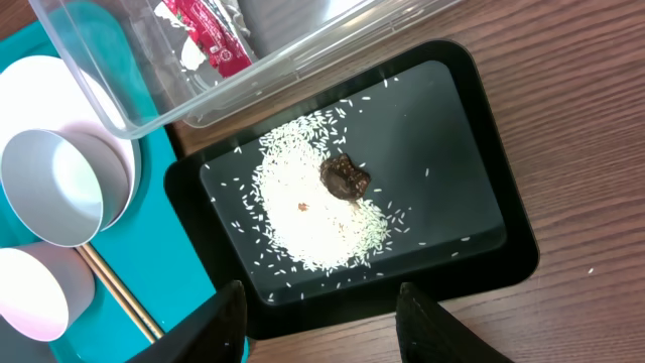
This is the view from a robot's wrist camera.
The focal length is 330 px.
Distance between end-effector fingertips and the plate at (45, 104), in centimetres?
around 40.3 centimetres
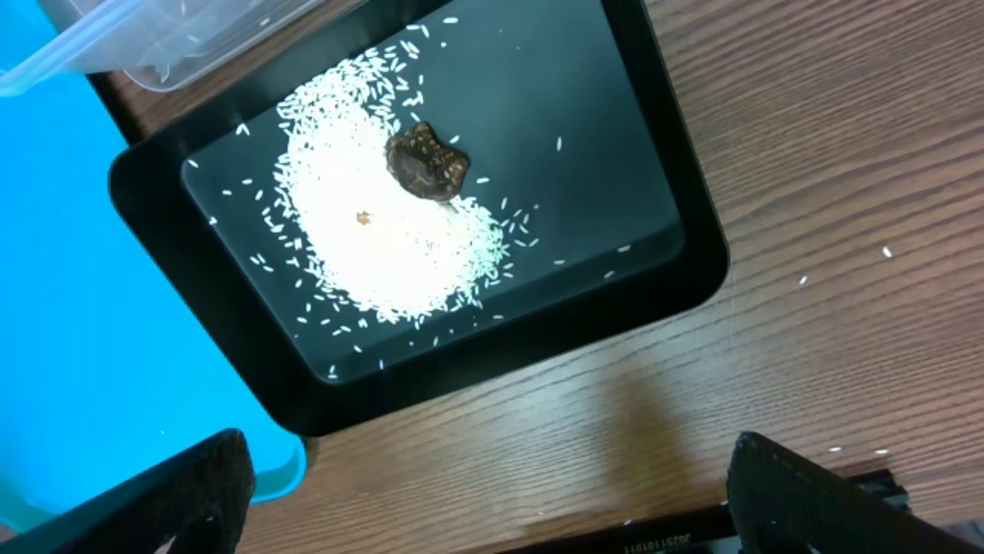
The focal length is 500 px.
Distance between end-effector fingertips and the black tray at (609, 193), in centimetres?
around 19.7 centimetres
